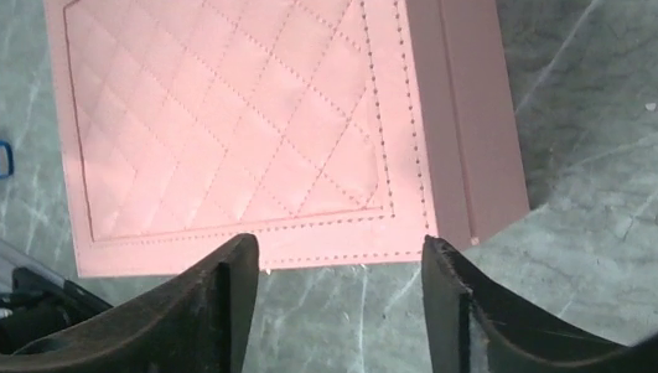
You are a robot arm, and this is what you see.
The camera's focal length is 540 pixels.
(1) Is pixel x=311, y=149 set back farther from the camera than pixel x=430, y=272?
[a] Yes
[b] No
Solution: [a]
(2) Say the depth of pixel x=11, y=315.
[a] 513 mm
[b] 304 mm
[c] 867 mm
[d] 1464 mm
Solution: [a]
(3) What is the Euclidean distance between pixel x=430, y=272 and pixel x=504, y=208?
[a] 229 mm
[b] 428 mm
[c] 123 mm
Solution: [c]
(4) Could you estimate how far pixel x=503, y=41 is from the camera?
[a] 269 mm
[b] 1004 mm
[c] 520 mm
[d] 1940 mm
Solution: [a]
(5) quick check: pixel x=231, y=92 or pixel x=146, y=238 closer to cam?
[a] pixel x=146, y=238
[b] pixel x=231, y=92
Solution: [b]
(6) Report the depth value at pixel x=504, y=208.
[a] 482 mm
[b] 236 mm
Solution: [b]
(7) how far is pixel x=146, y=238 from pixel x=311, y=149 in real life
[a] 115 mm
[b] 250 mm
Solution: [a]
